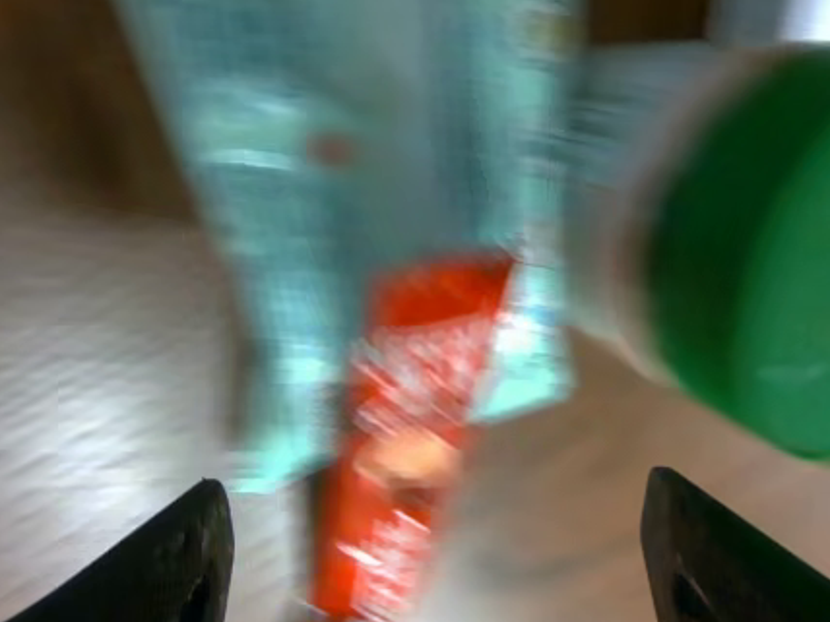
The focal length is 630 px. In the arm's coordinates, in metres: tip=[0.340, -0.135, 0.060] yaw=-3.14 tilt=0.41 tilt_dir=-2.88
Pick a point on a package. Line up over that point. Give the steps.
Package: at (419, 359)
Spot straight below the gripper: (350, 413)
Error right in the picture ≈ 0.013 m
Error up in the picture ≈ 0.012 m
Picture right, in the arm's axes = (cos(yaw), sin(yaw)) = (cos(-3.14), sin(-3.14)) = (-1.000, -0.002)
Picture up, in the arm's axes = (-sin(yaw), cos(yaw)) = (0.002, -1.000)
Move = error right × picture right + error up × picture up = 0.013 × (-1.000, -0.002) + 0.012 × (0.002, -1.000) = (-0.013, -0.012) m
New position = tip + move = (0.340, -0.135) + (-0.013, -0.012) = (0.327, -0.147) m
Distance to move = √((-0.013)² + (-0.012)²) = 0.018 m
Lined up before moving (within 0.02 m)? 0.018 < 0.02, so yes
